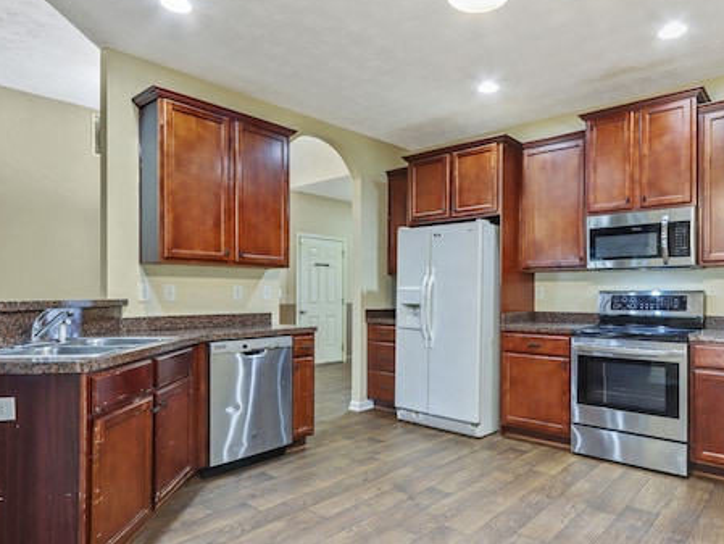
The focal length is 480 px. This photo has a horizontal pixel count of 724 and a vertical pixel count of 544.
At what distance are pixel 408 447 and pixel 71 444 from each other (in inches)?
89.9

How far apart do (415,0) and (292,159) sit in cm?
406

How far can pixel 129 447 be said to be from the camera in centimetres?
223

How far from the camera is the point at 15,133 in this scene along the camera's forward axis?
4.79 metres

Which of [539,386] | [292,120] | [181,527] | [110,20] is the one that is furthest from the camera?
[292,120]

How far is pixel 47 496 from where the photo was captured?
186 cm

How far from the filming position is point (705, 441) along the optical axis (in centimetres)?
271

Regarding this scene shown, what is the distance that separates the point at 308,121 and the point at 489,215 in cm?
180

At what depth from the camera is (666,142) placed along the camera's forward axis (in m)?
3.14

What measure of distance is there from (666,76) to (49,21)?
420 cm

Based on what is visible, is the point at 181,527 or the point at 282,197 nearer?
the point at 181,527

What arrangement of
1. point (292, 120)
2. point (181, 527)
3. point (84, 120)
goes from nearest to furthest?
point (181, 527) < point (292, 120) < point (84, 120)

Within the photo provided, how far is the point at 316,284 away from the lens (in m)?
7.56

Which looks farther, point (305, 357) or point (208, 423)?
point (305, 357)

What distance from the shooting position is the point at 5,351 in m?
2.28

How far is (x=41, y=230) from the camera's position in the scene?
4860mm

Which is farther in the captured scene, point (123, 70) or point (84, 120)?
point (84, 120)

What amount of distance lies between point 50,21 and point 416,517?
151 inches

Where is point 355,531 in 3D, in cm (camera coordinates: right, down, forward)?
(-2, 127, 230)

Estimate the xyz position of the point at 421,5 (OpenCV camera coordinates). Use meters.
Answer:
(0.34, -1.43, 2.63)

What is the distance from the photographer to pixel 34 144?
4.88 metres

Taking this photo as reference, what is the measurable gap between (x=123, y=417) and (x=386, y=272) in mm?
3145

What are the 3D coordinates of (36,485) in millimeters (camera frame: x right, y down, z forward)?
(-1161, 775, 1855)
